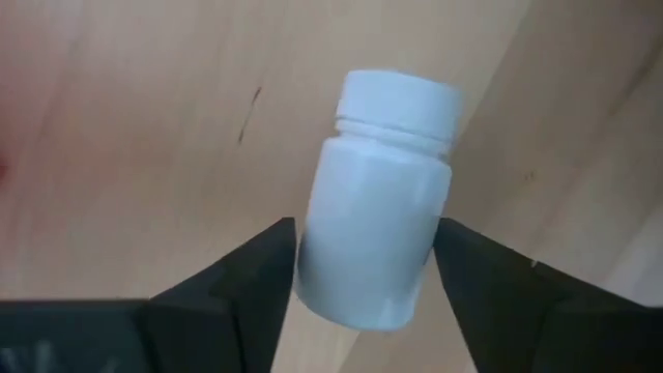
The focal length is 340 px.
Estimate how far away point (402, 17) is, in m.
0.114
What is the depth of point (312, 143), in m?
0.120
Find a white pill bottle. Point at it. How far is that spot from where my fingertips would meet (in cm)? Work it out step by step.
Where the fingertips would meet: at (364, 243), depth ≈ 10.9 cm
White pill bottle: at (378, 197), depth ≈ 8.6 cm
Ahead = object depth - fingertip depth = 8.6 - 10.9 = -2.3 cm
Right of the fingertips ≈ 0.1 cm
Down from the fingertips ≈ -1.6 cm
Distance = sqrt(ahead^2 + right^2 + down^2) = sqrt((-2.3)^2 + 0.1^2 + (-1.6)^2) = 2.8 cm
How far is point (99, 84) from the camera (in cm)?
11.5
